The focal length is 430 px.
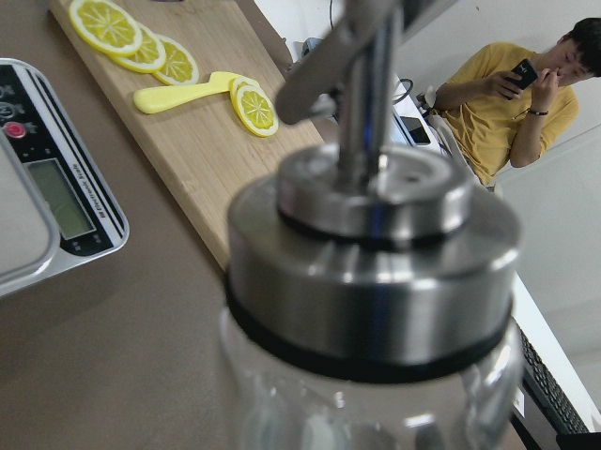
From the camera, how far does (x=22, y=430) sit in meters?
0.230

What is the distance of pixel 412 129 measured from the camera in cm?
108.0

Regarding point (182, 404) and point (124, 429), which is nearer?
point (124, 429)

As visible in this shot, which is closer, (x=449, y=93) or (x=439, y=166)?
(x=439, y=166)

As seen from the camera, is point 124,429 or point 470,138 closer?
point 124,429

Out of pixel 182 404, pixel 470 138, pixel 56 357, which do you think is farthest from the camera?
pixel 470 138

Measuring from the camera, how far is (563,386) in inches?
43.11

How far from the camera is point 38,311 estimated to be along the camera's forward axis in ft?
0.849

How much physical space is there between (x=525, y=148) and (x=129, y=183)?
1.746 m

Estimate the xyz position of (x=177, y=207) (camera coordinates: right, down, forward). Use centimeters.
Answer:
(-10.4, -1.3, 36.1)

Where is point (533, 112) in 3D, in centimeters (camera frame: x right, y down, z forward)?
(87.7, -42.3, 163.8)

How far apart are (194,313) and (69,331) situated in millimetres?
90

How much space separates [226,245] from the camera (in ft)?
1.179

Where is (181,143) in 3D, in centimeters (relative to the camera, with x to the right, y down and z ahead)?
(-10.2, -6.8, 37.0)

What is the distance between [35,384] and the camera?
9.54 inches

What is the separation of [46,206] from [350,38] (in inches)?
7.64

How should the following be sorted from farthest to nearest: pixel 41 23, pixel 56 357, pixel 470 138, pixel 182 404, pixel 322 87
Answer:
pixel 470 138 > pixel 41 23 > pixel 182 404 > pixel 56 357 > pixel 322 87

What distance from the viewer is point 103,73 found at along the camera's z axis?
1.135 feet

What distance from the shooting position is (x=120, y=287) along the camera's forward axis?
30.0 cm

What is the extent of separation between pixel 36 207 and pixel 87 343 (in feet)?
0.293

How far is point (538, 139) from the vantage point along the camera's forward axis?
1.698 meters

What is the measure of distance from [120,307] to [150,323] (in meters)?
0.024

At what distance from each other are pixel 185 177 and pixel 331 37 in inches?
8.38
